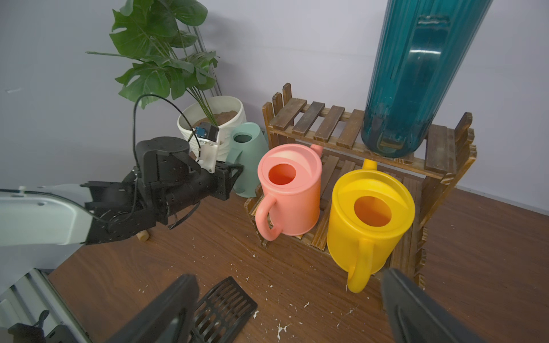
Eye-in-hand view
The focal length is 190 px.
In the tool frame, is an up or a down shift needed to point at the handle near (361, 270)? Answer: Down.
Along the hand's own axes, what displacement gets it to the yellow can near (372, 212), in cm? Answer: 11.0 centimetres to the right, 6.2 centimetres down, 13.4 centimetres forward.
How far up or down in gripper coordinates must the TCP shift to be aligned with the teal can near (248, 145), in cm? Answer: 7.2 centimetres down.
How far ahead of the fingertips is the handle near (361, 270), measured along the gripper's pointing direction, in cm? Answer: 7.7 centimetres.
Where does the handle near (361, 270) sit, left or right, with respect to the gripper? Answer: Right.
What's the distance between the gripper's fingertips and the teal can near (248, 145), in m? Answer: 0.414 metres.
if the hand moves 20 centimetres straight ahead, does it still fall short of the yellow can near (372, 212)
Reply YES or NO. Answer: NO.
